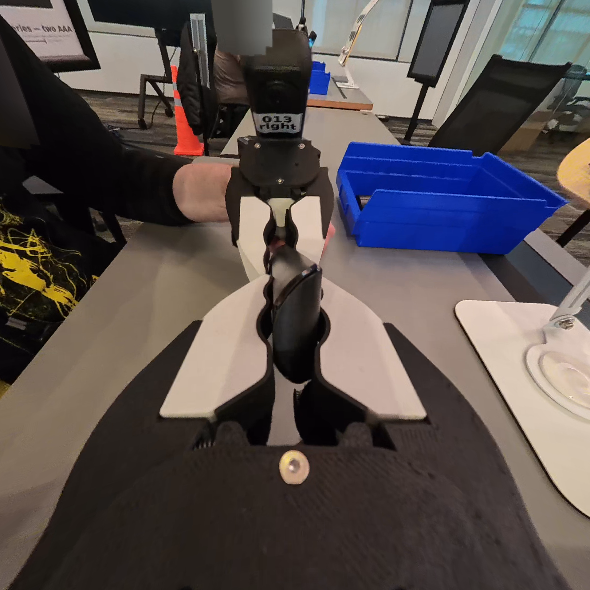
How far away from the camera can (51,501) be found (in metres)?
0.174

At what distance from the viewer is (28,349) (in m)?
0.248

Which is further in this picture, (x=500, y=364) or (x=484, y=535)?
(x=500, y=364)

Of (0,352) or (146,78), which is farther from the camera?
(146,78)

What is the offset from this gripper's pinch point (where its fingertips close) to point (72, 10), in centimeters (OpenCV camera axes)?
(-45.1, -56.8, 35.8)

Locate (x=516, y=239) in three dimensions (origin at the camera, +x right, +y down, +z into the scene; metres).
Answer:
(0.358, -0.089, 0.401)

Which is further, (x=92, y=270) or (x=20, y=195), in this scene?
(x=92, y=270)

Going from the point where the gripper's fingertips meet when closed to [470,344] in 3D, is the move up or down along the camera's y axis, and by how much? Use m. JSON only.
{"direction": "down", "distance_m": 0.067}

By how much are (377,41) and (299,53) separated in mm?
5362

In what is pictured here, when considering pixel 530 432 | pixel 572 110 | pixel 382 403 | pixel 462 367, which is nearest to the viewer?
pixel 382 403

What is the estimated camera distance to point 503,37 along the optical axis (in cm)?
352.3

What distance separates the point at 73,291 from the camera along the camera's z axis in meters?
0.297

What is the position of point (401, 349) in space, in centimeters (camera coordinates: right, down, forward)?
(3.6, 1.8, 8.3)

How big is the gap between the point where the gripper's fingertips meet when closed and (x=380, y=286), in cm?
24.1

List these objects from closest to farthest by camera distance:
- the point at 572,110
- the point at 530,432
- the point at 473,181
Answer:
the point at 530,432
the point at 473,181
the point at 572,110

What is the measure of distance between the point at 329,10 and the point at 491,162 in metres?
4.902

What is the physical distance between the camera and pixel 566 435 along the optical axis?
8.91 inches

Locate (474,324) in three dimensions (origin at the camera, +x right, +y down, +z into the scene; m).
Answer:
(0.226, 0.038, 0.310)

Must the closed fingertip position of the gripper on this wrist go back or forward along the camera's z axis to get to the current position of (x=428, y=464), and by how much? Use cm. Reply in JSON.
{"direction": "back", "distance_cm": 9.0}

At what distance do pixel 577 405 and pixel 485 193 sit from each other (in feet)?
1.324

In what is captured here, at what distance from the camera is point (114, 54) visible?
3.601 meters

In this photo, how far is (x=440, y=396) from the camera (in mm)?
68

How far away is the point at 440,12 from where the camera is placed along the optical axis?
4.141ft

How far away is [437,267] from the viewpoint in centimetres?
39.3

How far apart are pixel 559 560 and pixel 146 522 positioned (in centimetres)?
28.7

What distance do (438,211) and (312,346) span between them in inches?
14.25

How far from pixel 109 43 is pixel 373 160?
5290 millimetres
